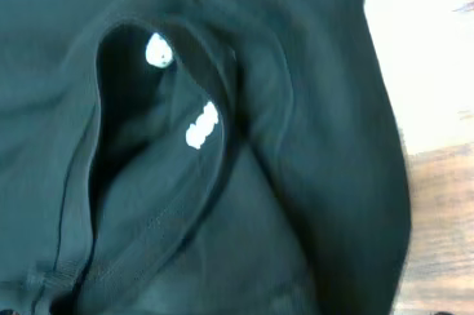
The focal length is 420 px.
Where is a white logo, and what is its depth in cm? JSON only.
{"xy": [199, 129], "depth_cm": 15.9}
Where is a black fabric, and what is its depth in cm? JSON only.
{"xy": [194, 266], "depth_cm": 15.7}
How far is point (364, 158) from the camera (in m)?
0.155
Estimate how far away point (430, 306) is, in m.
0.170
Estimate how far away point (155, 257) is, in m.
0.161
